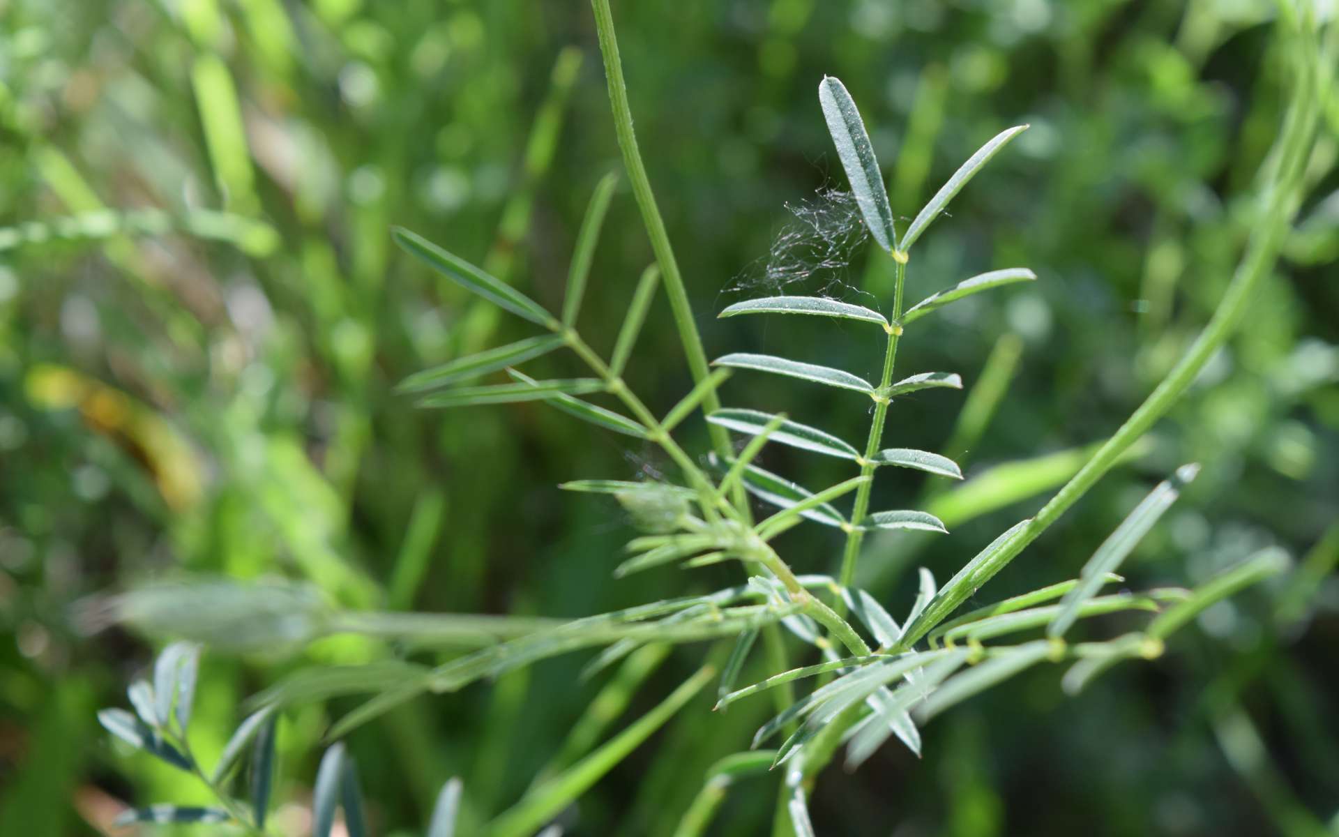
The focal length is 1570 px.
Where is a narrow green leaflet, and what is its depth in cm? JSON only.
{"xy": [1015, 604], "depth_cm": 15.4}
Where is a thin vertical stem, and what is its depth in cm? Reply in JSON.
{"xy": [874, 432], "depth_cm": 15.9}
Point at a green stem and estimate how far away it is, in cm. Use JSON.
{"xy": [1189, 360], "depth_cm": 15.7}
